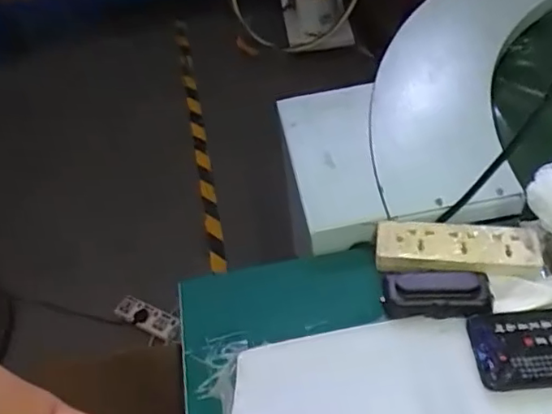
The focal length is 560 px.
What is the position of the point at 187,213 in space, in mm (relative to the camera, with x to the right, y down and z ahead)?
(-326, 23, 2080)

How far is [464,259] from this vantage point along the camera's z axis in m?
0.598

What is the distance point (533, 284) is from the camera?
1.890 ft

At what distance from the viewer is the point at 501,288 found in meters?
0.584

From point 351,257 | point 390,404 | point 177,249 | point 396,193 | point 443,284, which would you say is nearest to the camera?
point 390,404

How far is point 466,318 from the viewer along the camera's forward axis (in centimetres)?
56.8

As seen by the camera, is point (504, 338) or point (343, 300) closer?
point (504, 338)

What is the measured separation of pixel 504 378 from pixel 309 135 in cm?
41.6

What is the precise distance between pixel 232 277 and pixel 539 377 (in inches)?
12.99

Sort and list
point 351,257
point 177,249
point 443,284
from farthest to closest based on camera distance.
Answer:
point 177,249
point 351,257
point 443,284

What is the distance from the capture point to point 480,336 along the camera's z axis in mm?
541

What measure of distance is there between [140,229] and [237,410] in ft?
5.525

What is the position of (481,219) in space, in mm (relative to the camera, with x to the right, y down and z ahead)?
(239, 15, 653)

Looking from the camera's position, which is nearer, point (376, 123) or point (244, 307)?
point (244, 307)

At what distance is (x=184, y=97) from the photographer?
234.4 cm

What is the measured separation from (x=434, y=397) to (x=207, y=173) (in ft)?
5.066

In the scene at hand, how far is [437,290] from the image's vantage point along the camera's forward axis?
575 millimetres

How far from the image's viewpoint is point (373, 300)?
0.598 meters

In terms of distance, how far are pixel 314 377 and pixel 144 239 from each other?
1.693 meters

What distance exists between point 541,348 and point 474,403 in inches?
3.46

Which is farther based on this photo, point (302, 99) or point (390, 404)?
point (302, 99)

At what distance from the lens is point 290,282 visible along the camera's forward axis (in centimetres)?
63.1

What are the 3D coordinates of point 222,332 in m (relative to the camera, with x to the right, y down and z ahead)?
(-0.057, 0.134, 0.601)
